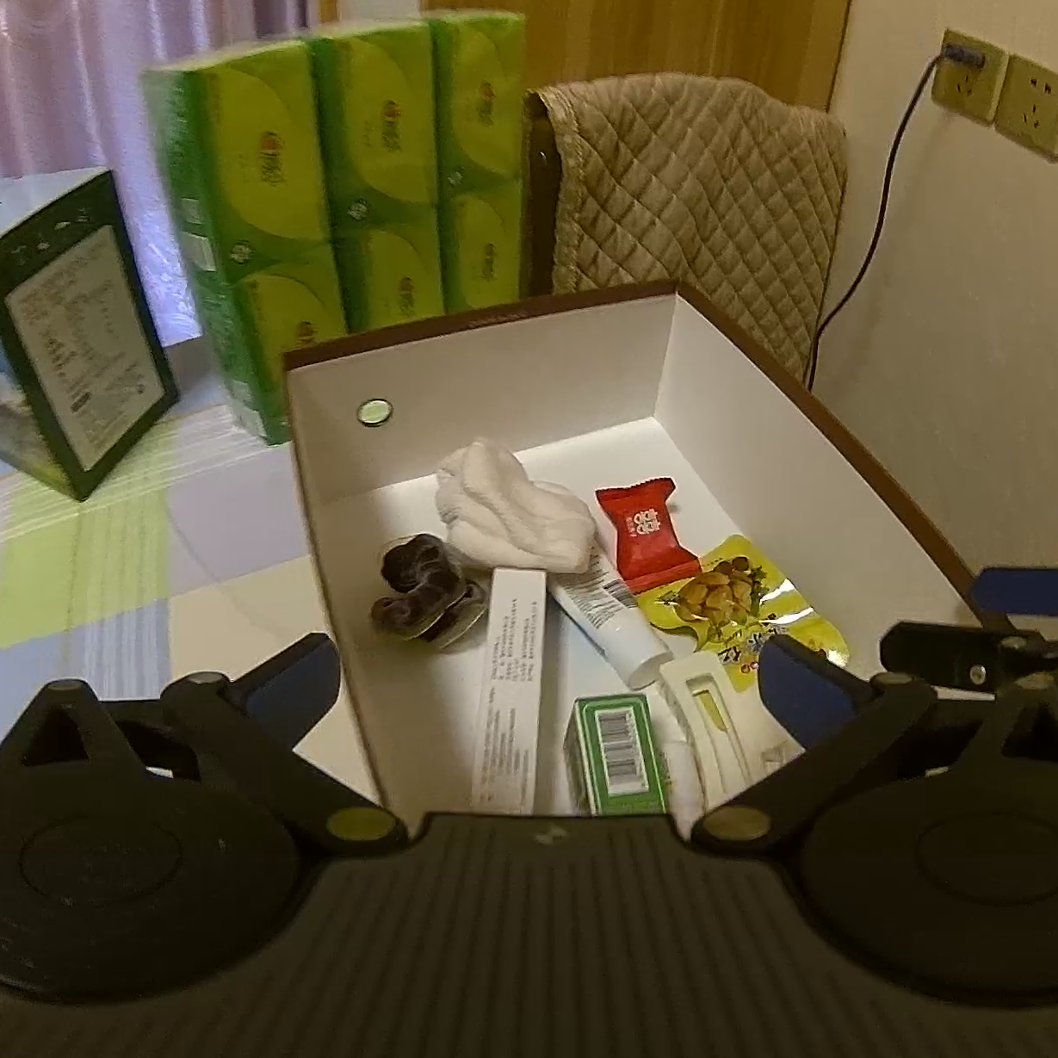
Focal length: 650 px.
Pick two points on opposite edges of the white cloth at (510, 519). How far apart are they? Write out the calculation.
Physical size ≈ 5.4 cm
Edges: (479, 566), (535, 484)
Size in the image = √((535 - 479)² + (566 - 484)²) = 99 px
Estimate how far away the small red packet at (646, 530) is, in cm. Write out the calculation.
Physical size ≈ 6.2 cm
Edges: (633, 485), (663, 584)
Size in the image = √((663 - 633)² + (584 - 485)²) = 103 px
Depth = focal length × physical size / size in the image = 650 × 6.2 / 103 = 39.1 cm
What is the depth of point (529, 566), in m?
0.32
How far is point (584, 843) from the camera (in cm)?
5.7
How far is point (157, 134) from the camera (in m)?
0.29
